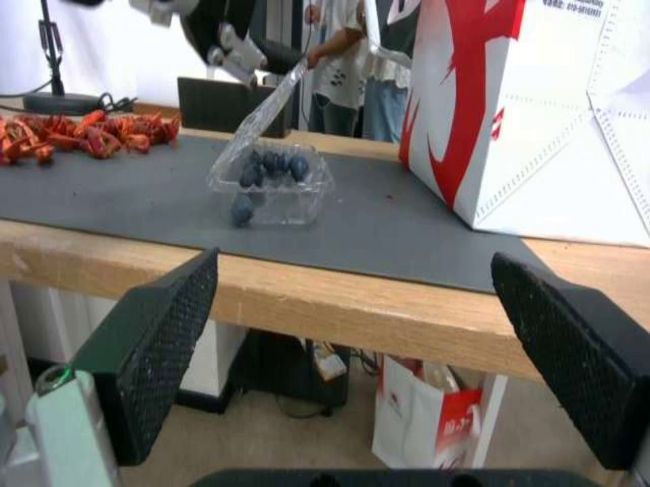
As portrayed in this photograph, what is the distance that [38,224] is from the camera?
250 mm

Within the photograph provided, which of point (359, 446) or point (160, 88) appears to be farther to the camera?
point (359, 446)

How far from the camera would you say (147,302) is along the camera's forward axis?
8.6 cm

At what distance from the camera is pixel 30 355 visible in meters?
1.181

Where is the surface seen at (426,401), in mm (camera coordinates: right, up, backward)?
(276, -315, -892)

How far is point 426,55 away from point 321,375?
0.967 m

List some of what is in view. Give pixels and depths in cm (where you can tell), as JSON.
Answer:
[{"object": "takeout bag", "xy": [527, 102], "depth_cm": 29.0}, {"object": "takeout container", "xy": [271, 182]}]

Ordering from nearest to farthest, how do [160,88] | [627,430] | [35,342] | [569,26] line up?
[627,430] < [569,26] < [160,88] < [35,342]

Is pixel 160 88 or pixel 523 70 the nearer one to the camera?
pixel 523 70

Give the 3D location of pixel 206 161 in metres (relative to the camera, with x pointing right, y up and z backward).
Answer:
(-0.169, 0.091, -0.459)

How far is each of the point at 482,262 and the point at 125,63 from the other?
0.948 metres

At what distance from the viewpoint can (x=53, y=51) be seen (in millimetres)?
714

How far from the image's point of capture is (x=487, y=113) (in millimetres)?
301

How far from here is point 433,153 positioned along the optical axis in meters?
0.401

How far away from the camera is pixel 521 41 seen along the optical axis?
276 mm

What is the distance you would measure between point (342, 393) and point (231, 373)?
1.326 ft

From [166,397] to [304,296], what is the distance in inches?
4.78

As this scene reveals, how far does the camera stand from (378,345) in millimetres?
201
